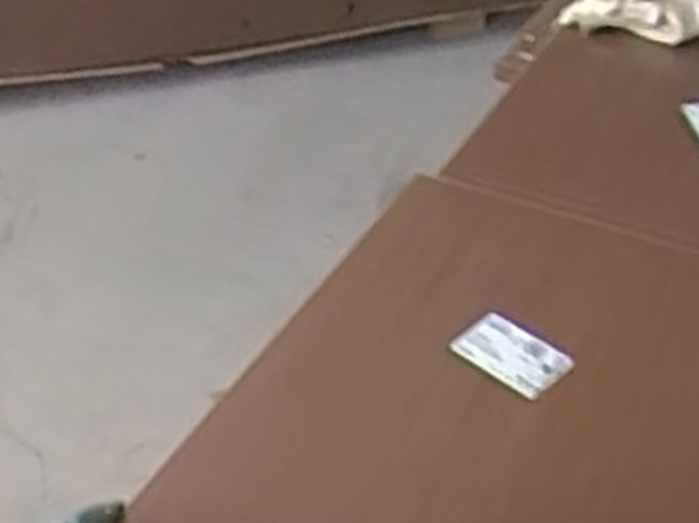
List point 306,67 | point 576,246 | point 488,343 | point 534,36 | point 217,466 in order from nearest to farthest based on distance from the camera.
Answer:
1. point 217,466
2. point 488,343
3. point 576,246
4. point 534,36
5. point 306,67

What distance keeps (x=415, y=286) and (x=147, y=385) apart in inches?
47.94

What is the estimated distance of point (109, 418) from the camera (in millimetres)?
1780

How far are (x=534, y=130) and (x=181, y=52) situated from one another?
175.8 cm

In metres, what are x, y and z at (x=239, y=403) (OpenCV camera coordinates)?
(-0.061, 0.079, 0.616)

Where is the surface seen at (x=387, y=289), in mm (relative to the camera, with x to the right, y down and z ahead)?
(24, 18, 687)

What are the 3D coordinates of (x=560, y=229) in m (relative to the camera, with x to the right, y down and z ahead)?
(0.146, -0.022, 0.770)

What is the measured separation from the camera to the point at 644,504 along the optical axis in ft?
1.917

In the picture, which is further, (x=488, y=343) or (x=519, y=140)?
(x=519, y=140)

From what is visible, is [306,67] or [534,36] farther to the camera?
[306,67]

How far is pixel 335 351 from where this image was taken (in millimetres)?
652

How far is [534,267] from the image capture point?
723 mm

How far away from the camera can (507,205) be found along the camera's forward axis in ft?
2.585

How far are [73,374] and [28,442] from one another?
0.271 meters

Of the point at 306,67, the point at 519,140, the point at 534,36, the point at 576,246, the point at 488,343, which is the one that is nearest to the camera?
the point at 488,343

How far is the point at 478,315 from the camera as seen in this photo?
2.237 ft

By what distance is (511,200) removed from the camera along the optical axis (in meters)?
0.794

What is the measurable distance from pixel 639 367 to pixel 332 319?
183mm

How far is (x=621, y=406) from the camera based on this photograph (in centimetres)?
63.0

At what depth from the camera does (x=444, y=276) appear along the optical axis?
0.703 meters

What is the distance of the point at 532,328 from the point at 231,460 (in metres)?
0.201

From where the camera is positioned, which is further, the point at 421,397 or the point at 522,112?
the point at 522,112

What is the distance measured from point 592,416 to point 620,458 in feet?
0.104
